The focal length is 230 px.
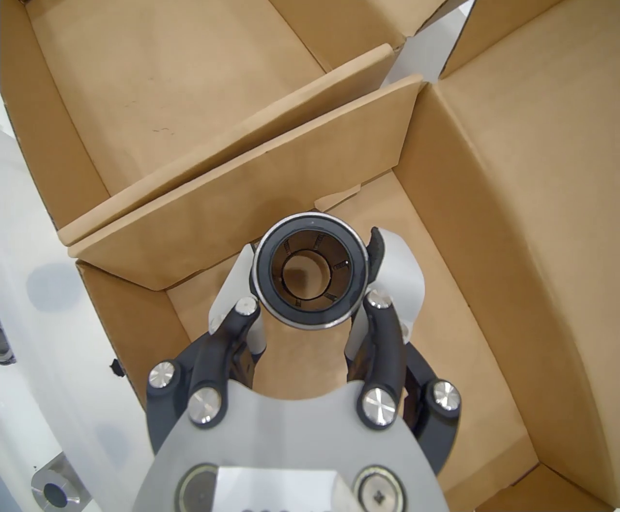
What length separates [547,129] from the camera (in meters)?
0.095

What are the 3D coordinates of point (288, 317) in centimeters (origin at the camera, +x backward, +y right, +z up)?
(-9.4, -0.6, -2.9)

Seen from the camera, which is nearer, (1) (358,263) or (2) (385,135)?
(1) (358,263)

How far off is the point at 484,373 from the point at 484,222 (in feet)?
0.418

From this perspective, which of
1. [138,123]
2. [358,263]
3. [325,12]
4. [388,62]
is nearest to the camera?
[358,263]

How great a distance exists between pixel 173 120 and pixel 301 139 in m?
0.129

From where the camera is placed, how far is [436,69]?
4.39 inches

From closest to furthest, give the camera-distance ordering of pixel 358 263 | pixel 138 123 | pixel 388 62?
pixel 358 263
pixel 388 62
pixel 138 123

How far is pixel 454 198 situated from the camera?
0.134 m

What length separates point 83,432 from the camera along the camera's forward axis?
16.4cm

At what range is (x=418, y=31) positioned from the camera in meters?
0.115

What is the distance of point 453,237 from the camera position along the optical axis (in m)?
0.151

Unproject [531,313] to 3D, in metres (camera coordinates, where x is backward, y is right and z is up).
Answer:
(-0.122, 0.130, -0.038)

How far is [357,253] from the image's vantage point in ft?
0.320

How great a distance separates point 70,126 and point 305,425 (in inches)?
10.35

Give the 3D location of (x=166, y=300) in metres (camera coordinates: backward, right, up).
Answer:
(-0.169, -0.101, -0.040)

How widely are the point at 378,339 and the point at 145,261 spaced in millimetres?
131

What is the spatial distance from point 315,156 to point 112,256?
11.9cm

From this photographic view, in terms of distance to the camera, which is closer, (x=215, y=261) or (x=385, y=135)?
(x=385, y=135)

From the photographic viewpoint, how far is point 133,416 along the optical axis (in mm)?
167

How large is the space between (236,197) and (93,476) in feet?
0.829

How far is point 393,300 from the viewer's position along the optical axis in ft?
0.289

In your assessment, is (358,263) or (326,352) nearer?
(358,263)
